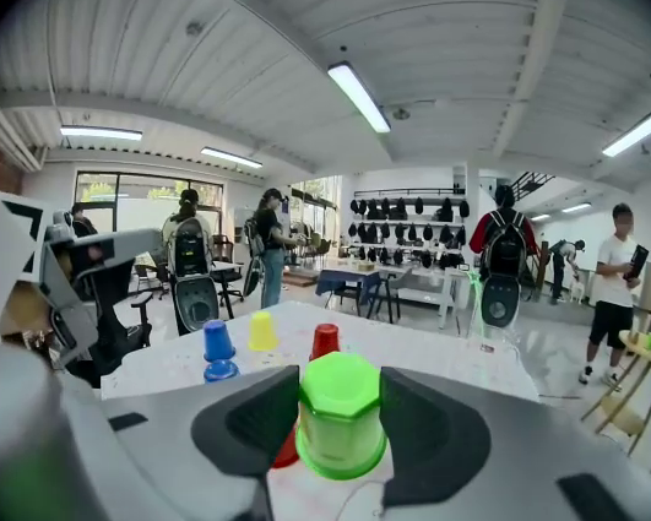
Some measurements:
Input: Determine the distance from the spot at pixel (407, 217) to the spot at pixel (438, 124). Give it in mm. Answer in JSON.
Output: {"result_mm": 1533}
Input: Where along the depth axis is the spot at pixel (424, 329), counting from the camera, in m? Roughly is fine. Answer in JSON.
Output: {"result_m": 2.11}
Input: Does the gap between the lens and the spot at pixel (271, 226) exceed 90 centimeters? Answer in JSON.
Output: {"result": true}
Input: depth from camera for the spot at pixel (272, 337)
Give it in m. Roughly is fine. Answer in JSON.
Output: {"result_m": 0.41}
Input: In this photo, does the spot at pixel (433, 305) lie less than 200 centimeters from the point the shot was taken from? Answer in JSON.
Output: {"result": false}
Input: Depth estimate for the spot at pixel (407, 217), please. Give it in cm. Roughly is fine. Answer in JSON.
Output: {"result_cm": 289}
